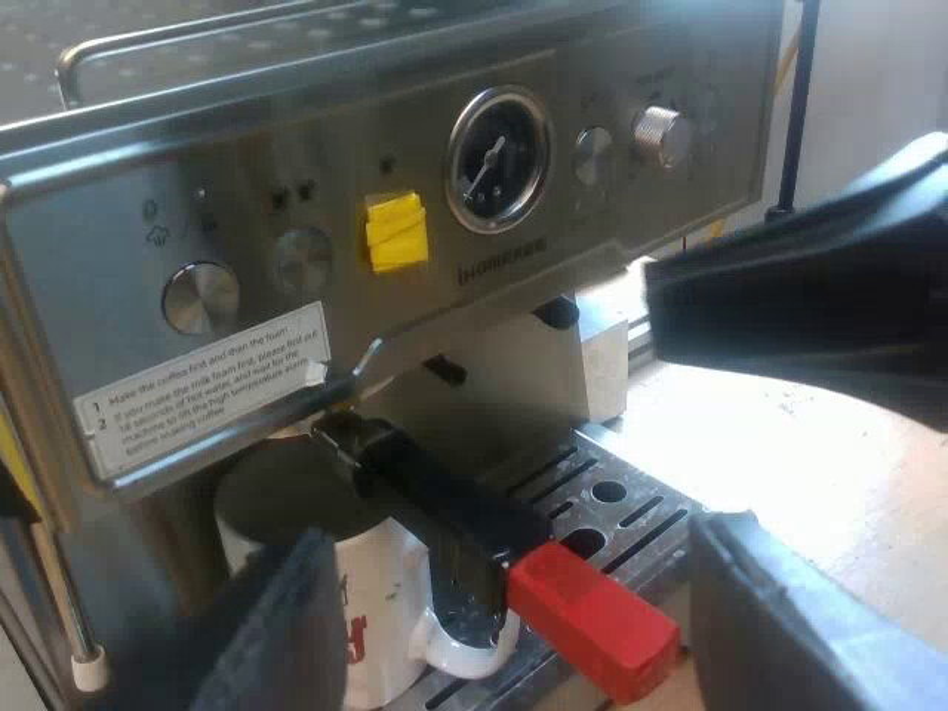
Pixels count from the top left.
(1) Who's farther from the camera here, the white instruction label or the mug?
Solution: The mug.
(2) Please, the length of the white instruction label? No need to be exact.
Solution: Approx. 7 cm.
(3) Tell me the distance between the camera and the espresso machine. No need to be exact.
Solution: Approx. 24 cm.
